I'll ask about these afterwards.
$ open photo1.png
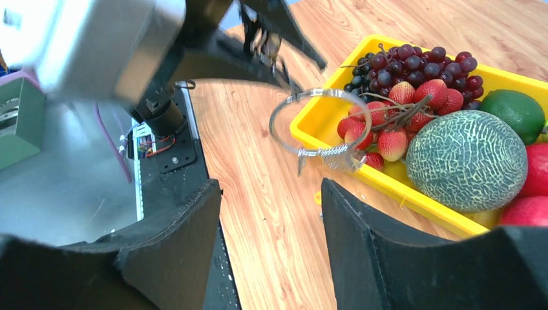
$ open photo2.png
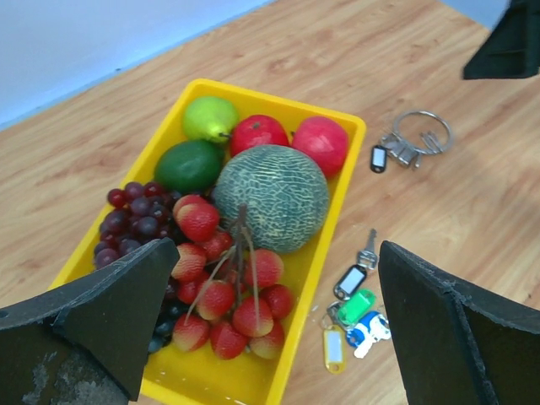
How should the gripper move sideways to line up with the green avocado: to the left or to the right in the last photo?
left

